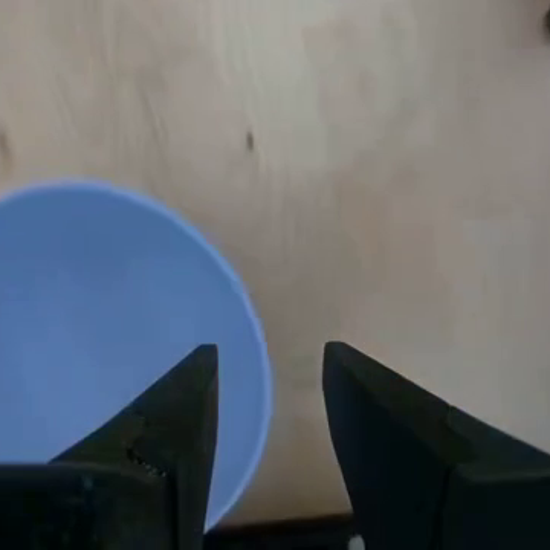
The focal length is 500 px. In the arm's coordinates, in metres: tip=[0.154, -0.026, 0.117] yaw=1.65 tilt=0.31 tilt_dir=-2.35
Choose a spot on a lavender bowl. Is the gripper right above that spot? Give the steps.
Lavender bowl: at (83, 344)
Going straight down, the gripper lands at: (298, 286)
Error right in the picture ≈ -0.101 m
Error up in the picture ≈ -0.028 m
Picture right, in the arm's axes = (cos(yaw), sin(yaw)) = (cos(1.65), sin(1.65)) = (-0.079, 0.997)
Picture up, in the arm's axes = (-sin(yaw), cos(yaw)) = (-0.997, -0.079)
Move = error right × picture right + error up × picture up = -0.101 × (-0.079, 0.997) + (-0.028) × (-0.997, -0.079) = (0.036, -0.098) m
Target = tip + move = (0.154, -0.026) + (0.036, -0.098) = (0.190, -0.124) m
Distance to move = √(0.036² + (-0.098)²) = 0.104 m
Lined up (within 0.02 m)? 0.104 ≥ 0.02, so no
